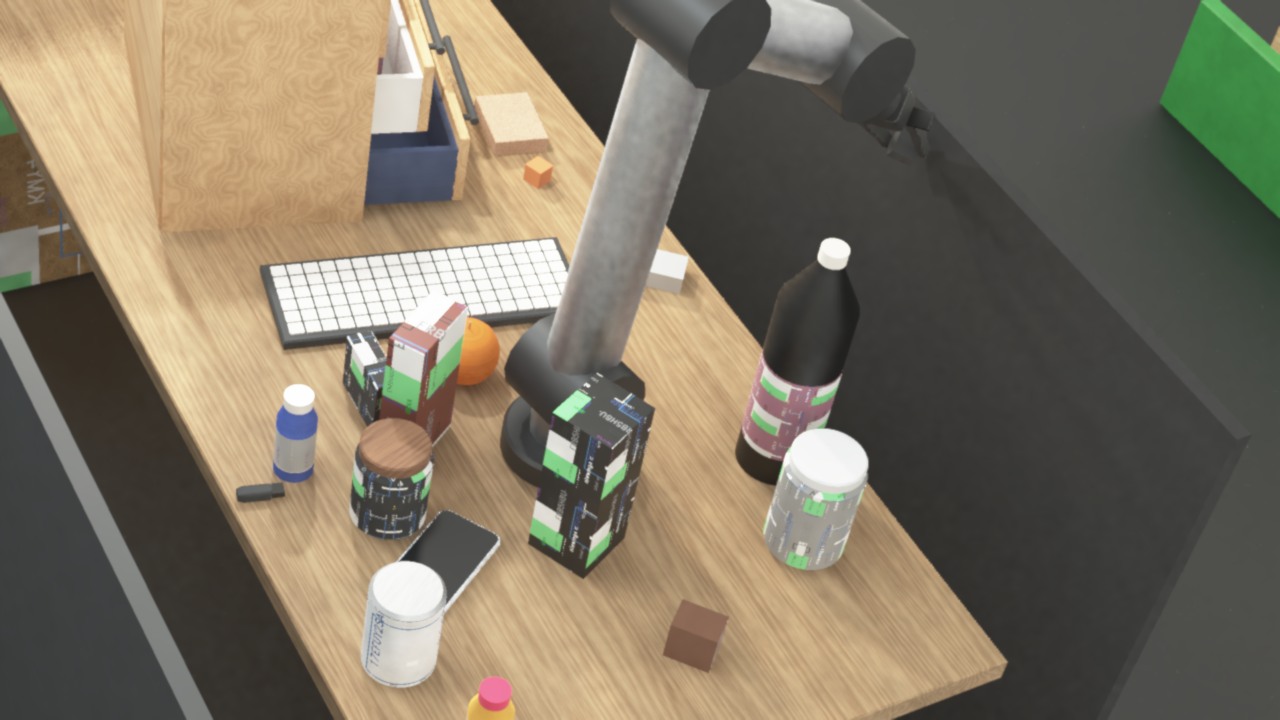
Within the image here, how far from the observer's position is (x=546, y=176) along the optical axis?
2751mm

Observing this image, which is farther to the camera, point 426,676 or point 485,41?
point 485,41

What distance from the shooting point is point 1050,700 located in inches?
102.33

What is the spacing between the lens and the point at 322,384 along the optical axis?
8.043 feet

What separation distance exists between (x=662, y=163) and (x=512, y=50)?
85.2cm

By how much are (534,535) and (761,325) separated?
2.428 ft

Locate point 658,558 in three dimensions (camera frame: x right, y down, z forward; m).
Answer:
(0.019, 0.209, 2.349)

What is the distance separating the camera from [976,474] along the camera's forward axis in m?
2.619

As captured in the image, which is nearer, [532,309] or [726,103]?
[532,309]

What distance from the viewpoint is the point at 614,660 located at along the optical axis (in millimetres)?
2242

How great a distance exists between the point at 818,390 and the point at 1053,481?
0.323 metres

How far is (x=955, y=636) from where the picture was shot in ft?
7.672

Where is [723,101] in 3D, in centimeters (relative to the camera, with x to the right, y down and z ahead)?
(10.9, -33.7, 291.5)

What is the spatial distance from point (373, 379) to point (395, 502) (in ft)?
0.547

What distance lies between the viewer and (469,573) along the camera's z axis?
2.282 metres

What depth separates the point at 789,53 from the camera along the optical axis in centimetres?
215.8

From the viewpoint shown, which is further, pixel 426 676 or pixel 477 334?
pixel 477 334
